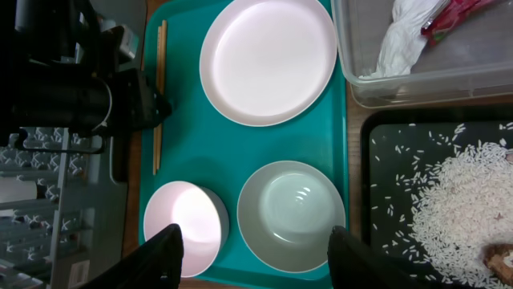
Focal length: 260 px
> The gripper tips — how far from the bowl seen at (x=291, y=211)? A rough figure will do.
approximately 0.24 m
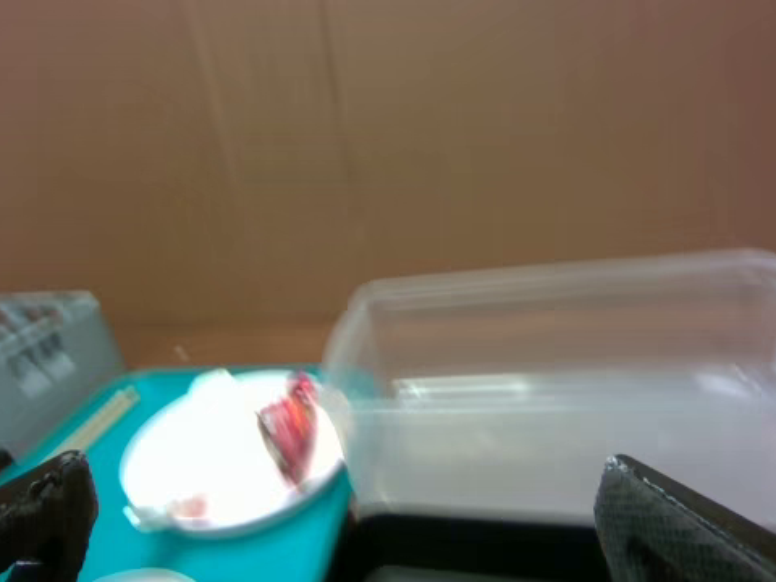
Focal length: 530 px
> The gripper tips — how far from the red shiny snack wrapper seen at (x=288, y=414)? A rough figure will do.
approximately 0.36 m
